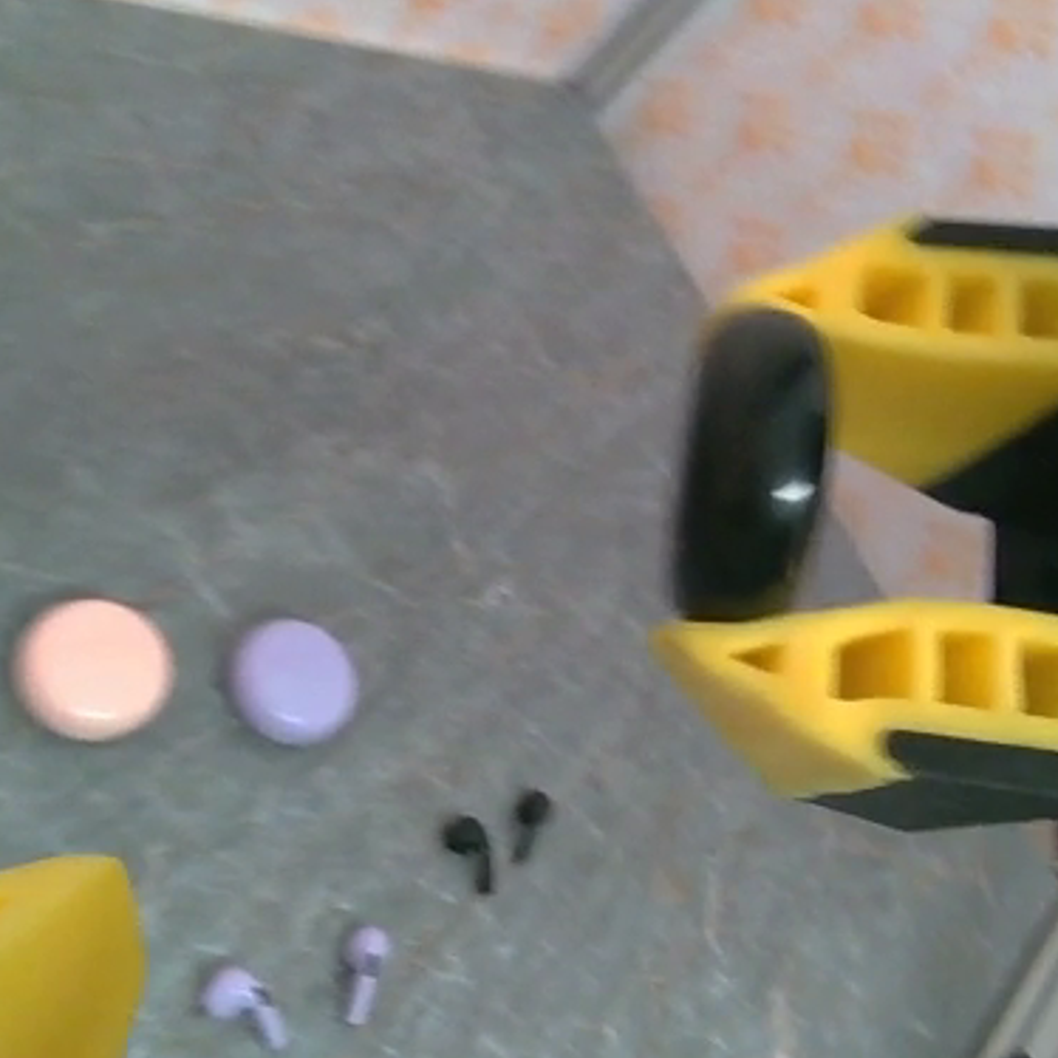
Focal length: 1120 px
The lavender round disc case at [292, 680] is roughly 0.050 m across.
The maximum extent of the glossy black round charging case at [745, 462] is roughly 0.044 m.
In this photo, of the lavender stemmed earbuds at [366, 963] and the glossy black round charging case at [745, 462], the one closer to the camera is the glossy black round charging case.
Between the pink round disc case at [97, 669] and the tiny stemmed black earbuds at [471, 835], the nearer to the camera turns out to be the pink round disc case.
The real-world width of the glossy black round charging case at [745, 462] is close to 0.019 m.
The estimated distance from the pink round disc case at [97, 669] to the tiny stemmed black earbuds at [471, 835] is 0.162 m.
